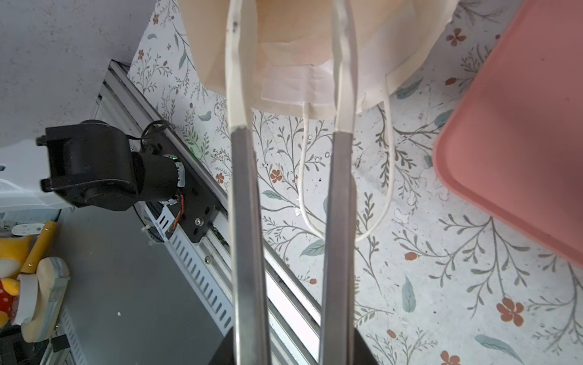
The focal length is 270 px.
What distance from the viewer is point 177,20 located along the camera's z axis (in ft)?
1.449

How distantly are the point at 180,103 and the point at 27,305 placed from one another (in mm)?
502

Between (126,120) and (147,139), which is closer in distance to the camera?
(147,139)

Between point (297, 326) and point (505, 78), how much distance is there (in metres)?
0.291

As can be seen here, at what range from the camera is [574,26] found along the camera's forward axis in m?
0.193

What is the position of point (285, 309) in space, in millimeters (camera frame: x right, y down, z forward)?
(-6, 136, 301)

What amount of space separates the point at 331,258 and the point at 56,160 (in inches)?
13.17

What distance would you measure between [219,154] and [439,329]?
31.3 cm

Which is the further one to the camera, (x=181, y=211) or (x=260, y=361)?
(x=181, y=211)

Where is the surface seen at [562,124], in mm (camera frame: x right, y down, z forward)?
(197, -39, 191)

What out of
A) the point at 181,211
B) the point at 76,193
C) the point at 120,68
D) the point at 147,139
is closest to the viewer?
the point at 76,193

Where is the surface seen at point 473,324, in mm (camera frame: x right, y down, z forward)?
(149, 108, 212)

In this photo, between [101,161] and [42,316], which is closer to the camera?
[101,161]

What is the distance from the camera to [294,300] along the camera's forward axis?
29.8 cm

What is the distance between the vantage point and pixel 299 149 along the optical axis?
0.308 metres

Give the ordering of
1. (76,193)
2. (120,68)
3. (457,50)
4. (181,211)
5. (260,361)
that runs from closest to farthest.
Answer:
(260,361), (457,50), (76,193), (181,211), (120,68)

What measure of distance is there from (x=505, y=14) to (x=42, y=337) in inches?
35.81

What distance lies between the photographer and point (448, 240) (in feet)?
0.738

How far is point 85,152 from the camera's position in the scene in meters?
0.285

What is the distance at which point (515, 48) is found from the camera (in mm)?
209

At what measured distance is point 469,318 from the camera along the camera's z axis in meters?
0.213

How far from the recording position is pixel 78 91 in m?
0.541

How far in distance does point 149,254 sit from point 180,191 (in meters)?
0.132
